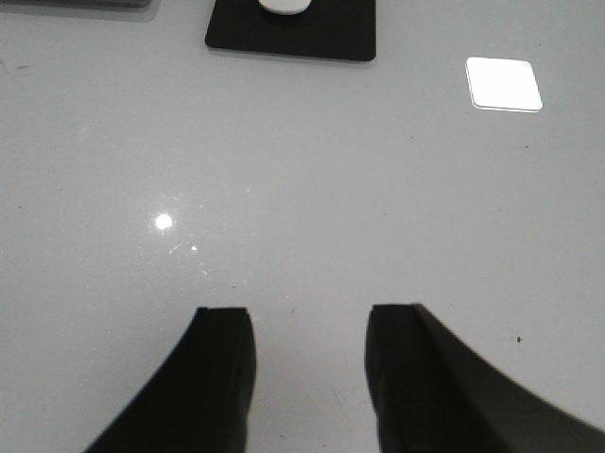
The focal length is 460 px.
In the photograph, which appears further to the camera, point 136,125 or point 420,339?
point 136,125

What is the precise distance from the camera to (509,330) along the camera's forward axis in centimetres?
31.5

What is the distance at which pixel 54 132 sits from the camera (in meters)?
0.385

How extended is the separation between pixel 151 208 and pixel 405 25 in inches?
12.58

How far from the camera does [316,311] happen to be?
1.032 feet

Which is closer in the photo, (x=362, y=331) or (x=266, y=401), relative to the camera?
(x=266, y=401)

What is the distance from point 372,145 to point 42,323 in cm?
27.8

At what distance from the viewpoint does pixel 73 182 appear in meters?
0.360

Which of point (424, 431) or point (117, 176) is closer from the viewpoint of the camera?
point (424, 431)

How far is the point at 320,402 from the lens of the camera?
285mm

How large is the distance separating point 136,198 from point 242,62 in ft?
0.565

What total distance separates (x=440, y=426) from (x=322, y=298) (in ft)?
0.805

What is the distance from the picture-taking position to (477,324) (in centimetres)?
31.6

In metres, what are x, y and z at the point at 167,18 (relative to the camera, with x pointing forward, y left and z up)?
(0.469, 0.132, 0.198)

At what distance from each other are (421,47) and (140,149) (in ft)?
0.945

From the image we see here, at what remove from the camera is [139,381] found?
0.940ft

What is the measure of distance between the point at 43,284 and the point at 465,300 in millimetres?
287

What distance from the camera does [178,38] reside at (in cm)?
45.5

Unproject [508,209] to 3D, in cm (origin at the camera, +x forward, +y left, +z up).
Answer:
(36.7, -16.3, 0.5)

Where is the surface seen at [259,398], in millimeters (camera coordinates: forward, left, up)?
(284, 24, -111)

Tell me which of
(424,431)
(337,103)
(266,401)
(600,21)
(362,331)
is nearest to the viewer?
(424,431)

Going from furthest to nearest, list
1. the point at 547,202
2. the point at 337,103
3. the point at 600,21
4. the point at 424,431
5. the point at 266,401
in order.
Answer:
the point at 600,21 → the point at 337,103 → the point at 547,202 → the point at 266,401 → the point at 424,431

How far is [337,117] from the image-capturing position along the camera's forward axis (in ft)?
1.347
